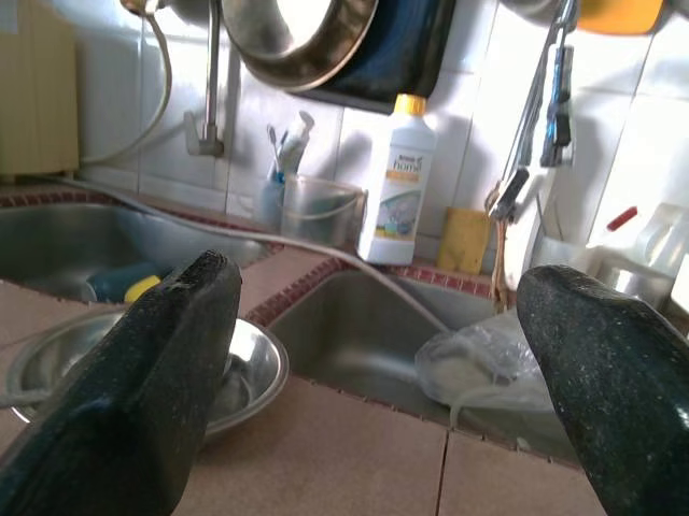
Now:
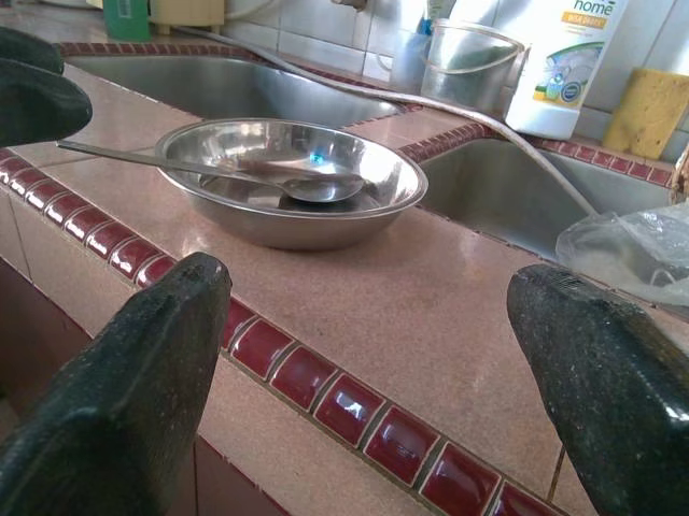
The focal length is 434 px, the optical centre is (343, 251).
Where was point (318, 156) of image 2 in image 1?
hidden
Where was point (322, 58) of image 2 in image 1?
[185, 198]
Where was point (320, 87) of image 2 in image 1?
[184, 229]
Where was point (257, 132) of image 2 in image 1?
hidden
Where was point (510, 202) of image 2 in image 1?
[373, 323]
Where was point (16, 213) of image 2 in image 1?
out of view
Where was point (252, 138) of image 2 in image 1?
hidden
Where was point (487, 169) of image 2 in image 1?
[348, 296]
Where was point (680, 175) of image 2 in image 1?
[496, 288]
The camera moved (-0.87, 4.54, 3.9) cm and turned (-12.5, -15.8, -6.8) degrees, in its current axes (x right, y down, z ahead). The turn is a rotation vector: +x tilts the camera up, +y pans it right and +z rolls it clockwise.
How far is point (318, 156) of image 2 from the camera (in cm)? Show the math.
Match in image 1: hidden, so can't triangulate
Depth by eye ≈ 28.5 cm
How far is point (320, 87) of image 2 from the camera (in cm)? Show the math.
Match in image 1: (184, 229)
Lens distortion: small
Corrected for the turn = (184, 229) rotated by (12.5, 15.8, 6.8) degrees = (316, 124)
Parallax in y = 124 − 87 = 37 px
Pixels from centre = 124 − 251 = -127 px
Depth = (focal length × move down − pixels from centre × move ahead) ÷ parallax = (434 × 4.54 − (-127) × 3.9) ÷ 37 = (1970.36 − (-495.3)) ÷ 37 = 2465.66 ÷ 37 = 66.6 cm
